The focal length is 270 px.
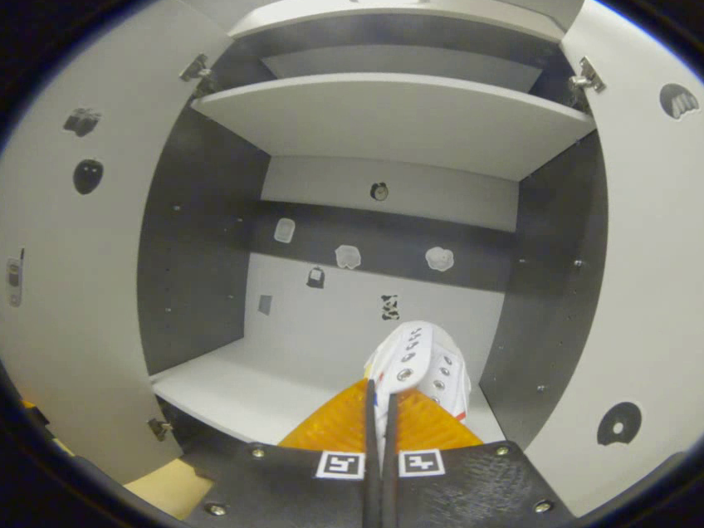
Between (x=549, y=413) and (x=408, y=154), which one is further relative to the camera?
(x=408, y=154)

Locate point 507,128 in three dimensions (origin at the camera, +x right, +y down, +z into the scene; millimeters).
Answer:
(185, -191, 244)

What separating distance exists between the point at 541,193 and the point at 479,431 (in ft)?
1.29

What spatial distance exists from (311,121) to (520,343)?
0.46 m

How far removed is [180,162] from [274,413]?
402mm

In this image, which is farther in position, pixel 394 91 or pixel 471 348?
pixel 471 348

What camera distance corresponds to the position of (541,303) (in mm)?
261

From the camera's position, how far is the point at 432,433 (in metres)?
0.08

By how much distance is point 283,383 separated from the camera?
382 millimetres

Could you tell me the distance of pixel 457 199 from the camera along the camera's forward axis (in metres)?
0.42

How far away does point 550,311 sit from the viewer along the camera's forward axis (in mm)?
231

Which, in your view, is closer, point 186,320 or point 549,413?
point 549,413

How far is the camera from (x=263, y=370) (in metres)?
0.42

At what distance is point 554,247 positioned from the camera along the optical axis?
25.1 centimetres

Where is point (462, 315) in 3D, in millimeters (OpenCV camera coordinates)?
(191, 101, 428)

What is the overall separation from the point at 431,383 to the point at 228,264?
1.401 feet

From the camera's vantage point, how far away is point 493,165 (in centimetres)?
36.4

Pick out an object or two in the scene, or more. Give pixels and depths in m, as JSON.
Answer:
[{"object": "back panel", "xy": [378, 295], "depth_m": 0.463}, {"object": "white shoe", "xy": [420, 367], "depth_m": 0.129}]
